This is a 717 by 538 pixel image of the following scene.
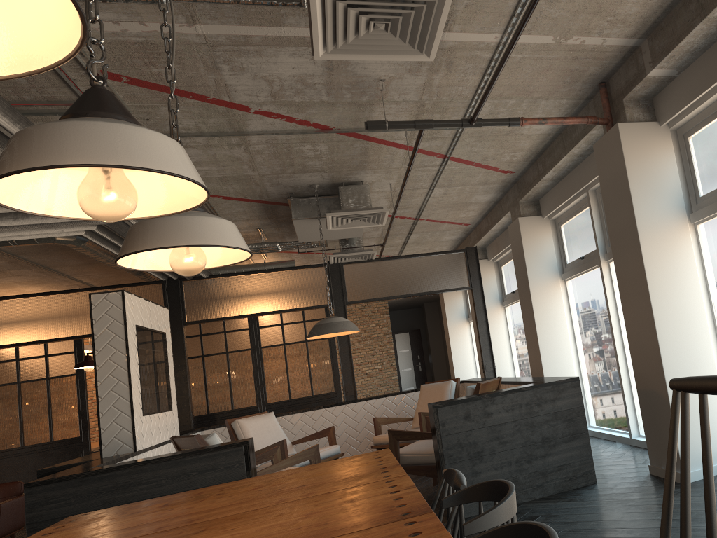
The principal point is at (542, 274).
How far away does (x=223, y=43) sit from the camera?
3.32 m

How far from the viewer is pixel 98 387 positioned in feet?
14.9

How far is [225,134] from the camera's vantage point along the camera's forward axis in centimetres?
446

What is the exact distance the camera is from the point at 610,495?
410 centimetres

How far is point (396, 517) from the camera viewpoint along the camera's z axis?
1326mm

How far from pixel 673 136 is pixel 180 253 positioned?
3.69 metres

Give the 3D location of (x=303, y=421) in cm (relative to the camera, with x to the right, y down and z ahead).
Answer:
(-289, 177, 702)

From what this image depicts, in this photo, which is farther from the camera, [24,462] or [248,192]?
[24,462]

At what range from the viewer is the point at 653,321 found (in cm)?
423

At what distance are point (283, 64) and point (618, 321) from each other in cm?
375

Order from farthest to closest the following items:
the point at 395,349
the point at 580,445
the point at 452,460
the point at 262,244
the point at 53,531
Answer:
the point at 395,349
the point at 262,244
the point at 580,445
the point at 452,460
the point at 53,531

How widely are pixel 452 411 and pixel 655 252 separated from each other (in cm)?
189

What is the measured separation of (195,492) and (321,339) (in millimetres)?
7021

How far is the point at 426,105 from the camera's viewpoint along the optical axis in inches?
179

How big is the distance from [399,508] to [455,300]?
10966 millimetres

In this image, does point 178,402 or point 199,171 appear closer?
point 199,171

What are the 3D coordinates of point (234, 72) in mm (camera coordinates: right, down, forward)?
(-1930, -1261, 3631)

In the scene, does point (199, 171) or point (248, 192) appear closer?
point (199, 171)

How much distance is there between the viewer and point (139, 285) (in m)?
7.33

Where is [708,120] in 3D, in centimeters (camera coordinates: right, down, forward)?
(120, -113, 426)

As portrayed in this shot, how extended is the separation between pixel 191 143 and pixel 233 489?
341 centimetres

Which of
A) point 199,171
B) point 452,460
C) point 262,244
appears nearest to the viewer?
point 452,460

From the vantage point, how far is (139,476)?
11.7 ft
